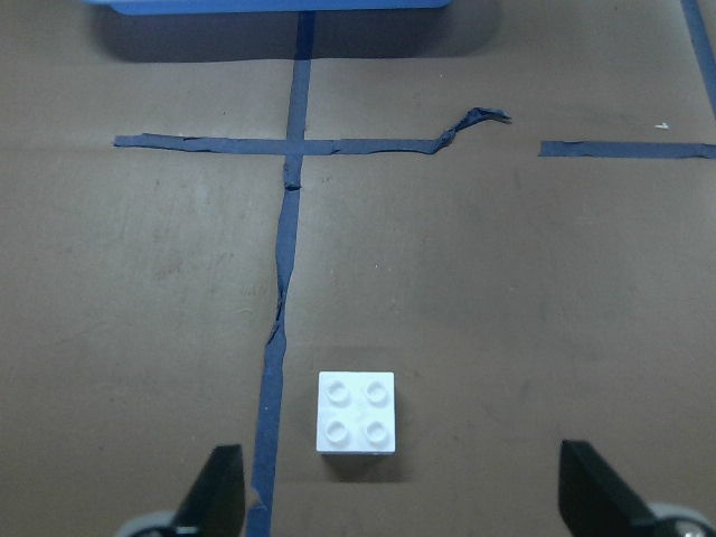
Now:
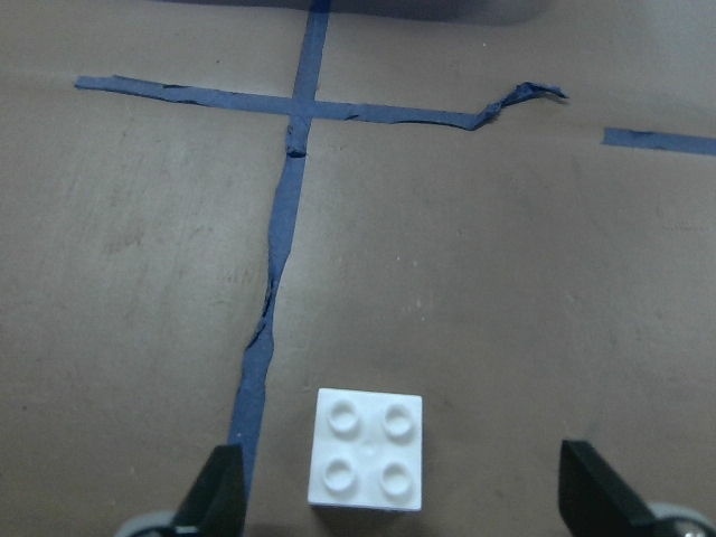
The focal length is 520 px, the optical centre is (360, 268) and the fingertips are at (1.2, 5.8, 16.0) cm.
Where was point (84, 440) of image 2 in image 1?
[157, 419]
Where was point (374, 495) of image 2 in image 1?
[361, 443]
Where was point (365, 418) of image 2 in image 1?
[353, 391]
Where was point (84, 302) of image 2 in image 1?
[144, 319]
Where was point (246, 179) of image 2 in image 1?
[255, 212]
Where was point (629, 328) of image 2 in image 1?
[556, 307]
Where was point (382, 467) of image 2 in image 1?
[367, 424]
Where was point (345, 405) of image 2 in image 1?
[338, 383]
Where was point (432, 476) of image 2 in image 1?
[407, 427]
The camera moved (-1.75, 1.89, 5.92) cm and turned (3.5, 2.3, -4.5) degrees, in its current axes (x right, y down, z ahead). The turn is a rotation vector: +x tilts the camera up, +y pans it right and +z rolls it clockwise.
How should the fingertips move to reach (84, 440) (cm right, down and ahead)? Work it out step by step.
Match in image 1: (157, 419)
Lens distortion: small
With the camera's turn undone = (157, 419) rotated by (-3.5, -2.3, 4.5) degrees = (115, 439)
Shift in x = 115 − 84 = 31 px
Pixels from centre = 115 − 360 = -245 px
Depth = (focal length × move right − pixels from centre × move ahead) ÷ shift = (520 × (-1.75) − (-245) × 5.92) ÷ 31 = (-910 − (-1450.4)) ÷ 31 = 540.4 ÷ 31 = 17.4 cm
Right of the camera = (x − centre x) × depth ÷ focal length = (84 − 360) × 17.4 ÷ 520 = -9.2 cm
Down from the camera = (y − centre y) × depth ÷ focal length = (440 − 268) × 17.4 ÷ 520 = 5.8 cm
Offset = (right, down, depth) − fingertips = (-9.2, 5.8, 17.4) − (1.2, 5.8, 16.0) = (-10.4, 0.0, 1.4) cm
Between the fingers? no
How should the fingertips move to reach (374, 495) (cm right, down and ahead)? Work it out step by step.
Match in image 1: (361, 443)
Lens distortion: small
With the camera's turn undone = (361, 443) rotated by (-3.5, -2.3, 4.5) degrees = (325, 478)
Shift in x = 325 − 374 = -49 px
Pixels from centre = 325 − 360 = -35 px
Depth = (focal length × move right − pixels from centre × move ahead) ÷ shift = (520 × (-1.75) − (-35) × 5.92) ÷ (-49) = (-910 − (-207.2)) ÷ (-49) = -702.8 ÷ (-49) = 14.3 cm
Right of the camera = (x − centre x) × depth ÷ focal length = (374 − 360) × 14.3 ÷ 520 = 0.4 cm
Down from the camera = (y − centre y) × depth ÷ focal length = (495 − 268) × 14.3 ÷ 520 = 6.2 cm
Offset = (right, down, depth) − fingertips = (0.4, 6.2, 14.3) − (1.2, 5.8, 16.0) = (-0.8, 0.4, -1.7) cm
Between the fingers? yes
